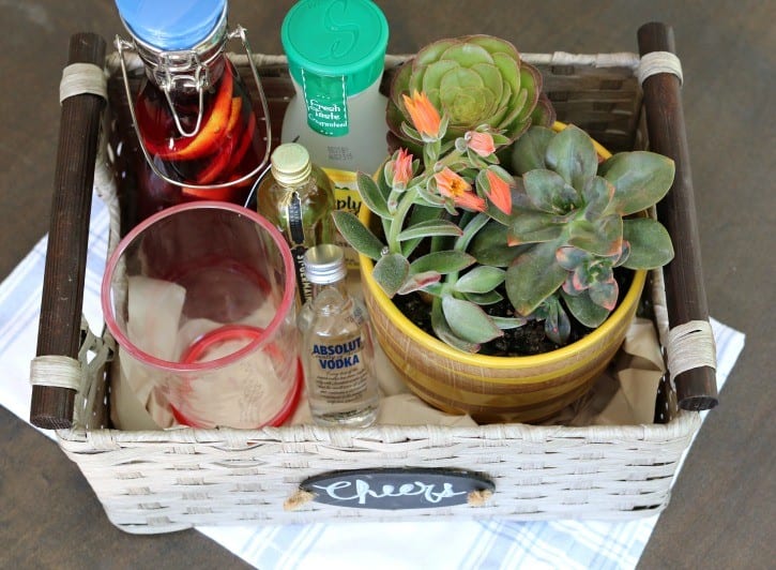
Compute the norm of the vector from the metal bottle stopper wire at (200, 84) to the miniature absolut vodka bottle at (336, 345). around 6.1 in
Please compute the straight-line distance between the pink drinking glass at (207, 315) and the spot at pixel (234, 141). around 4.7 in
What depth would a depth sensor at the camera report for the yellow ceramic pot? around 29.5 in
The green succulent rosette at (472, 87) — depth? around 29.1 in
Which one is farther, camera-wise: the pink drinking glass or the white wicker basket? the pink drinking glass
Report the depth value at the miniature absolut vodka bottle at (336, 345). around 31.4 in
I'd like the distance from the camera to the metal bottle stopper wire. around 30.6 in
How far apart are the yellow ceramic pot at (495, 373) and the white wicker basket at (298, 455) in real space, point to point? around 4.2 in
